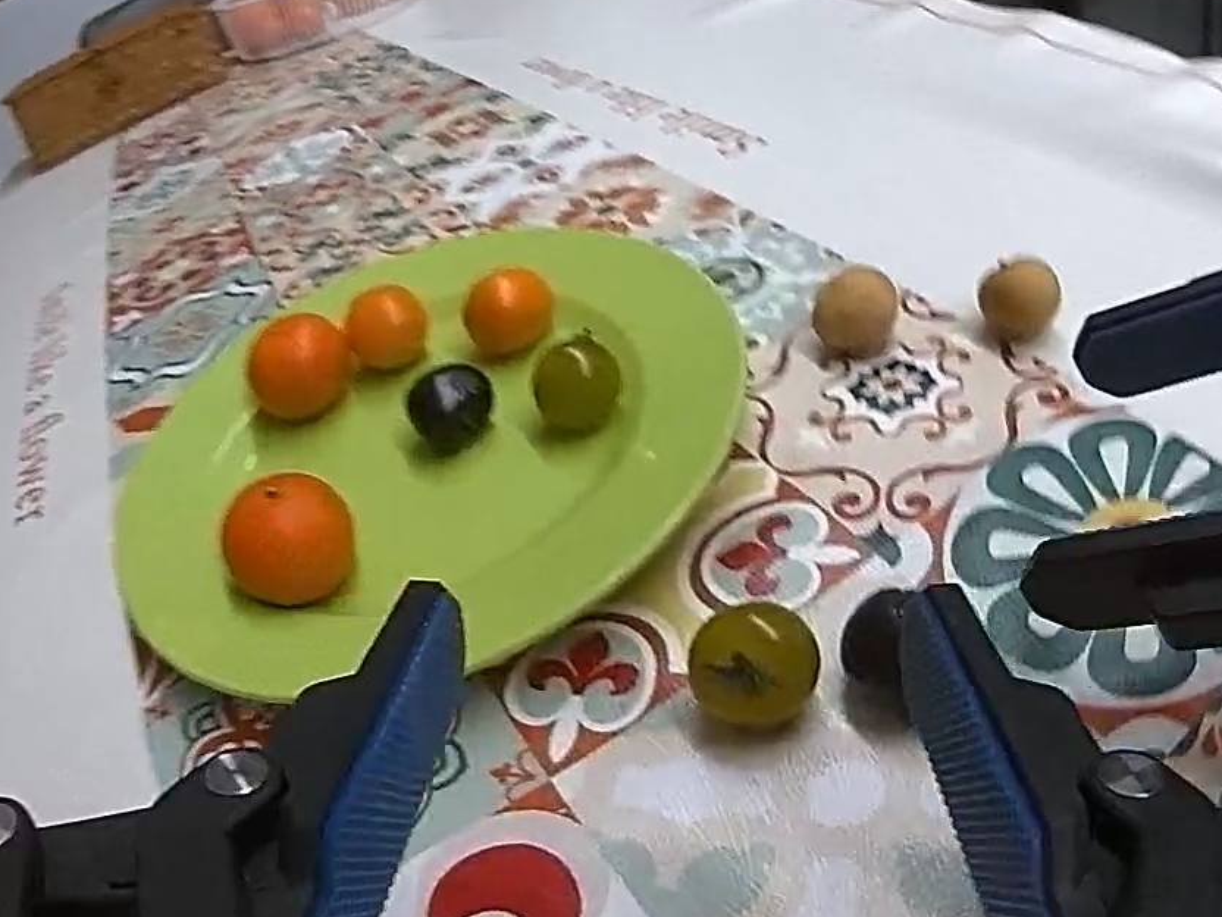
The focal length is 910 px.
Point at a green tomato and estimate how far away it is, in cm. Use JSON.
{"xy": [582, 381], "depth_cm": 27.1}
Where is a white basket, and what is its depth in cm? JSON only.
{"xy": [270, 16], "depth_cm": 85.6}
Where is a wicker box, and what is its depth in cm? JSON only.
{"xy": [157, 62], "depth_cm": 82.5}
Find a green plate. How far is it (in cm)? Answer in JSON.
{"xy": [532, 526], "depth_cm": 25.2}
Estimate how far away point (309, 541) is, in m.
0.228
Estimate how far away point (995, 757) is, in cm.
8.2
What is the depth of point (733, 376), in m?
0.263
